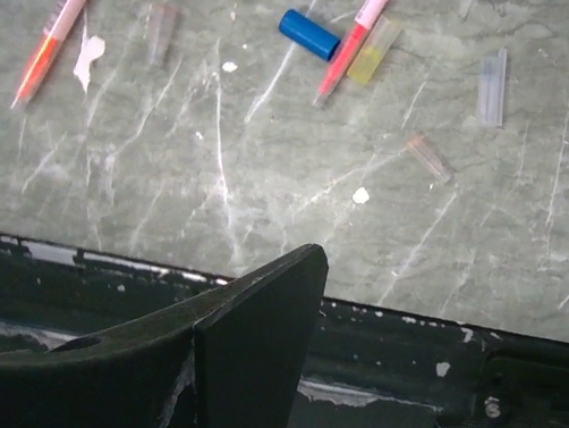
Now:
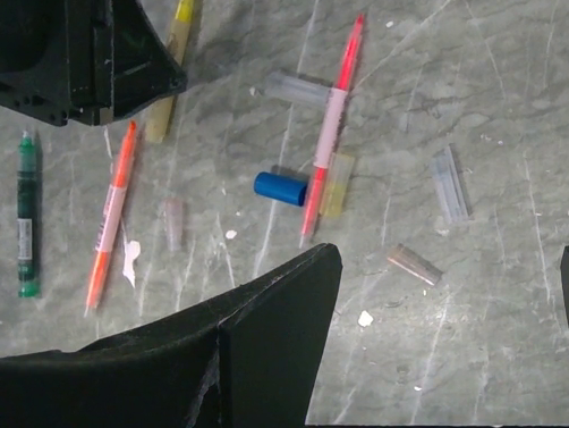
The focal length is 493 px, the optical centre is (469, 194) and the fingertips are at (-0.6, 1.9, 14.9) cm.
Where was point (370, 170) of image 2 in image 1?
[413, 46]
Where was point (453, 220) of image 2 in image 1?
[485, 124]
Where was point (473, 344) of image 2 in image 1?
[462, 245]
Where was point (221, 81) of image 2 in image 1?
out of view
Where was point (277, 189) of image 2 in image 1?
[306, 34]
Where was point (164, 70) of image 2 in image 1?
out of view
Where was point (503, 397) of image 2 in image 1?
[475, 299]
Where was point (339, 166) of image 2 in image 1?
[382, 31]
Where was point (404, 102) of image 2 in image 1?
out of view
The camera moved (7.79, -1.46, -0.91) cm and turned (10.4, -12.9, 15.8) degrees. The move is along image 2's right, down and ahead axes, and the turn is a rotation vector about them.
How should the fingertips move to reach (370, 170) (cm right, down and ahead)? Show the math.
In image 1: (413, 46)
Lens distortion: small
Corrected for the turn = (413, 46) rotated by (-10.4, 12.9, -15.8) degrees = (499, 144)
Parallax in x = 499 - 370 = 129 px
Pixels from centre = 499 - 469 = 30 px
Depth = (focal length * move right - pixels from centre * move ahead) / parallax = (493 * 7.79 - 30 * (-0.91)) / 129 = (3840.47 - (-27.3)) / 129 = 3867.77 / 129 = 30.0 cm
Right of the camera = (x - centre x) * depth / focal length = (370 - 469) * 30.0 / 493 = -6.0 cm
Down from the camera = (y - centre y) * depth / focal length = (170 - 194) * 30.0 / 493 = -1.5 cm
From the fingertips = (right, down, depth) - fingertips = (-6.0, -1.5, 30.0) - (-0.6, 1.9, 14.9) = (-5.4, -3.4, 15.1) cm
Would closing now pinch that exact spot? no
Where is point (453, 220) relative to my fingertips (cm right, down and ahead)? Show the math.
In image 1: (485, 124)
Lens distortion: small
Corrected for the turn = (485, 124) rotated by (-10.4, 12.9, -15.8) degrees = (589, 195)
Parallax in x = 589 - 453 = 136 px
Pixels from centre = 589 - 469 = 120 px
Depth = (focal length * move right - pixels from centre * move ahead) / parallax = (493 * 7.79 - 120 * (-0.91)) / 136 = (3840.47 - (-109.2)) / 136 = 3949.67 / 136 = 29.0 cm
Right of the camera = (x - centre x) * depth / focal length = (453 - 469) * 29.0 / 493 = -0.9 cm
Down from the camera = (y - centre y) * depth / focal length = (220 - 194) * 29.0 / 493 = 1.5 cm
From the fingertips = (right, down, depth) - fingertips = (-0.9, 1.5, 29.0) - (-0.6, 1.9, 14.9) = (-0.3, -0.4, 14.1) cm
Would closing now pinch that exact spot? no
